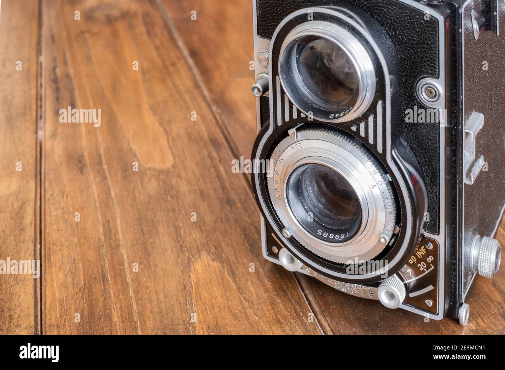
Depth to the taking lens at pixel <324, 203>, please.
36.6 cm
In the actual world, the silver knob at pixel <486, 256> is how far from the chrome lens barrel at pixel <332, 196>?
5.7 cm
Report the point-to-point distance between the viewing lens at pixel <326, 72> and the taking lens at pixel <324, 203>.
5.0 cm
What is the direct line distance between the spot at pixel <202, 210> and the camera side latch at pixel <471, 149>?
13.5 cm
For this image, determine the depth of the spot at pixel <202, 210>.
43.5 cm
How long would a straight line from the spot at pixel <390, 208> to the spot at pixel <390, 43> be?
5.4 cm
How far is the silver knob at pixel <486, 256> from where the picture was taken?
36.4 cm
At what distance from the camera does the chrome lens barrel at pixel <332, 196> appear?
36.4 cm
